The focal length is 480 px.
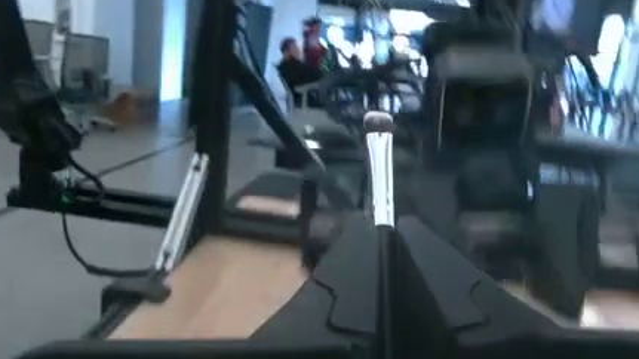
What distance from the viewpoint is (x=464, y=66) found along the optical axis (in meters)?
0.24

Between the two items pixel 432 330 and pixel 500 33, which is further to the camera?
pixel 500 33

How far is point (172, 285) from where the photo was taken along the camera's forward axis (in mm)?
507

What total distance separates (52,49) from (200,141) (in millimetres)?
4385

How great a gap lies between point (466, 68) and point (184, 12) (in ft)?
16.88

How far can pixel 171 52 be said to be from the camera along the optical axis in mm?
4922

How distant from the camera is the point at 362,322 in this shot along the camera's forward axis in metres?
0.06

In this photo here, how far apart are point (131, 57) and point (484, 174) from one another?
512.8 cm

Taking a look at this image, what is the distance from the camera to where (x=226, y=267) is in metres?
0.56

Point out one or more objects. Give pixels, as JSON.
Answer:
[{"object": "thin makeup brush", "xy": [378, 162]}]

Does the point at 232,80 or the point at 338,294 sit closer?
the point at 338,294

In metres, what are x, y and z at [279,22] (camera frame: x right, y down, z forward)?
(-0.366, -1.442, 4.390)

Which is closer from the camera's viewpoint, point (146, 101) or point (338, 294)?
point (338, 294)

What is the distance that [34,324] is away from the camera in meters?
1.74

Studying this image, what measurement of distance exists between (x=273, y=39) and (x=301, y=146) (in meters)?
4.04

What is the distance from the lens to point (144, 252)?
0.64m

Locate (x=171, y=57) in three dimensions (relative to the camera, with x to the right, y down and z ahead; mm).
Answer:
(-1518, -1257, 4933)

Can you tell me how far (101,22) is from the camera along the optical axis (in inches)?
180.85
